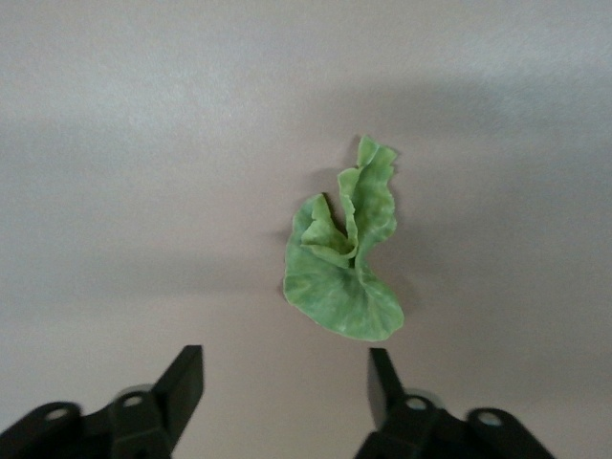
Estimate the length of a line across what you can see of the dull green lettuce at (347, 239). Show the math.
Physical size ≈ 7.1 cm
Edges: (287, 242), (388, 237)
Size in the image = √((388 - 287)² + (242 - 237)²) = 101 px
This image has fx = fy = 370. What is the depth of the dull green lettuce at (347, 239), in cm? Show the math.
Distance = focal length · physical size / size in the image = 370 · 7.1 / 101 = 26.0 cm
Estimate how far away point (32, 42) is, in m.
0.228
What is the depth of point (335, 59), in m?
0.227
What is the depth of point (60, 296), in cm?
28.8
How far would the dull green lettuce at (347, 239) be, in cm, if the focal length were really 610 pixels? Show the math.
Distance = focal length · physical size / size in the image = 610 · 7.1 / 101 = 42.9 cm
